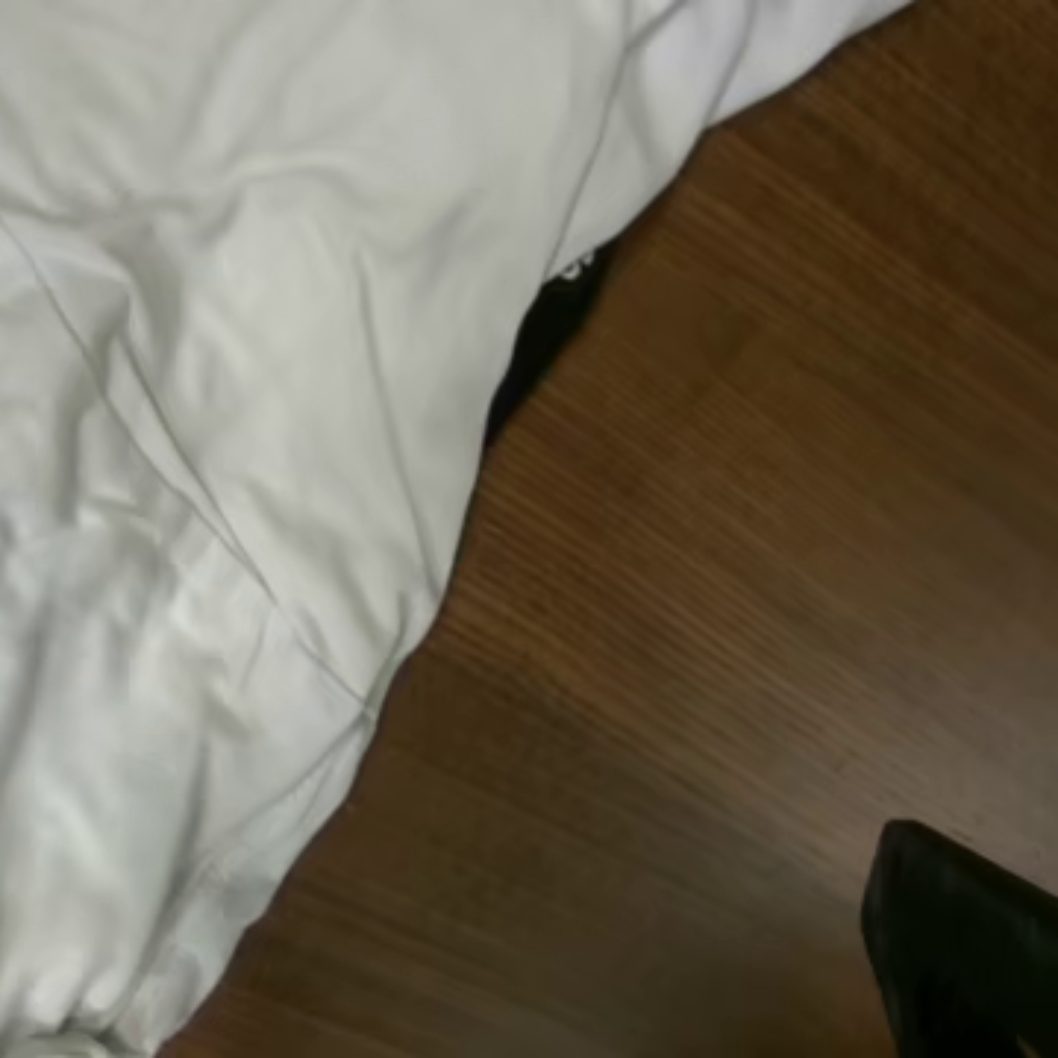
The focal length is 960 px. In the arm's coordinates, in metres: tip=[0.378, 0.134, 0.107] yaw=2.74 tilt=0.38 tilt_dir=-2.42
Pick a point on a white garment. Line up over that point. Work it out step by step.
White garment: pixel (4, 298)
Spot straight below the gripper: (322, 634)
Offset right in the image ≈ -0.056 m
Offset up in the image ≈ 0.064 m
Image right, in the arm's axes = (cos(yaw), sin(yaw)) = (cos(2.74), sin(2.74)) = (-0.920, 0.391)
Image up, in the arm's axes = (-sin(yaw), cos(yaw)) = (-0.391, -0.920)
Move = offset right × image right + offset up × image up = -0.056 × (-0.920, 0.391) + 0.064 × (-0.391, -0.920) = (0.026, -0.081) m
Goal = tip + move = (0.378, 0.134) + (0.026, -0.081) = (0.404, 0.053) m
Length of the move = √(0.026² + (-0.081)²) = 0.085 m
Lined up before moving (within 0.02 m)? 0.085 ≥ 0.02, so no
